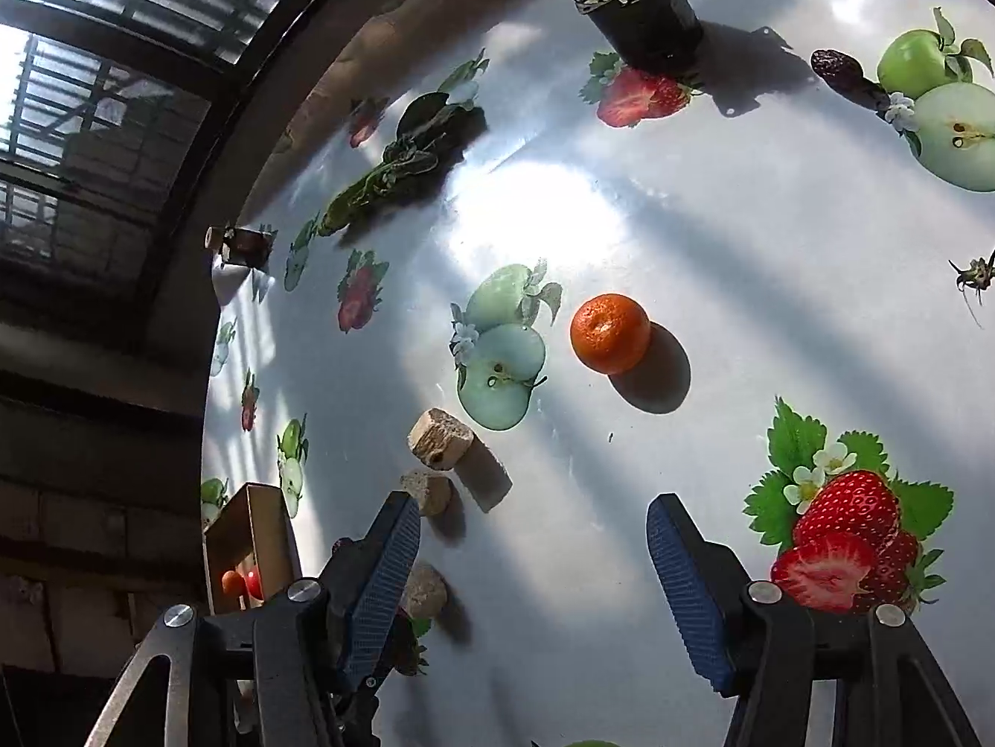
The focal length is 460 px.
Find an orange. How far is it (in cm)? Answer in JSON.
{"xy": [610, 328], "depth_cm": 17.7}
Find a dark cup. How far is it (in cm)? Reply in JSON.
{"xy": [656, 33], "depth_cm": 19.0}
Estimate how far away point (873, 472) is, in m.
0.12
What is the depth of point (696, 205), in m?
0.19
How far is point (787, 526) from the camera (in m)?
0.14
